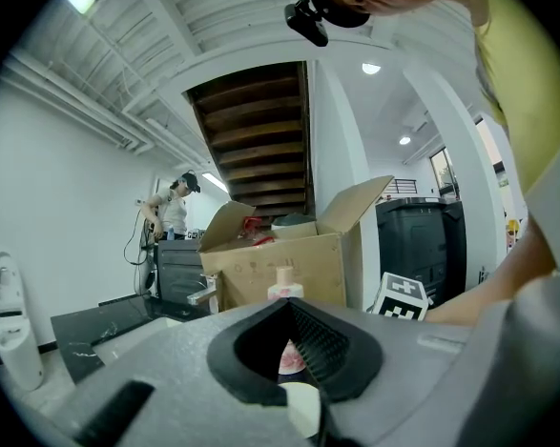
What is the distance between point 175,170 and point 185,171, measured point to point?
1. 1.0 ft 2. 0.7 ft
2
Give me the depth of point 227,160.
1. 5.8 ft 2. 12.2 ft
1
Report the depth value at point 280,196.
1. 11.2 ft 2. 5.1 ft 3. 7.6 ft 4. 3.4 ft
3
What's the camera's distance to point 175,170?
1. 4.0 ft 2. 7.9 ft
2
